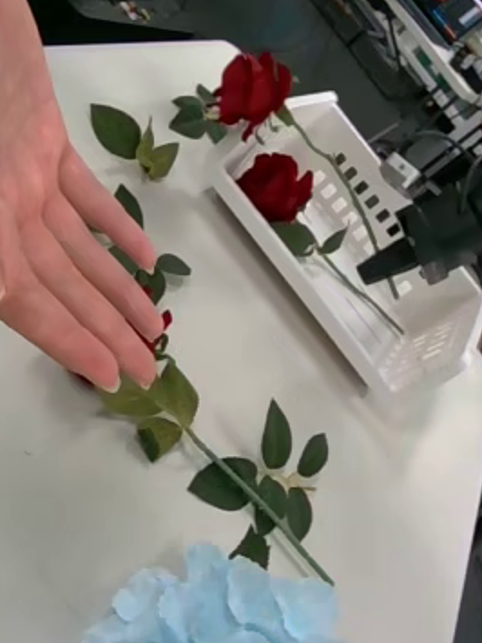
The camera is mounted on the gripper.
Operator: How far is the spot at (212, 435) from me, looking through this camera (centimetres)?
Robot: 60.7 centimetres
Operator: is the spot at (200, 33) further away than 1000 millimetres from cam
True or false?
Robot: True
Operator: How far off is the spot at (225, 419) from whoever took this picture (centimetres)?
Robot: 63.0 centimetres
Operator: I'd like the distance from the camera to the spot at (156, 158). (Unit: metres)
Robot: 0.756 metres
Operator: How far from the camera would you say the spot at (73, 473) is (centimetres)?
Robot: 48.6 centimetres
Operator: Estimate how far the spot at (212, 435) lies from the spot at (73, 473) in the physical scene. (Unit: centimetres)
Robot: 15.1 centimetres
